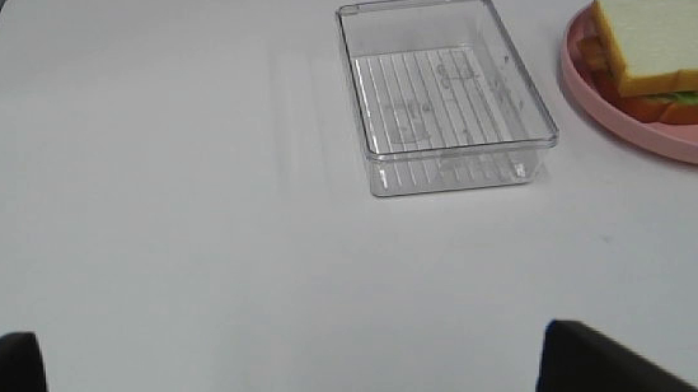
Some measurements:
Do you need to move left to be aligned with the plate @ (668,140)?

no

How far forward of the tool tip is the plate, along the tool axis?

approximately 34.2 centimeters

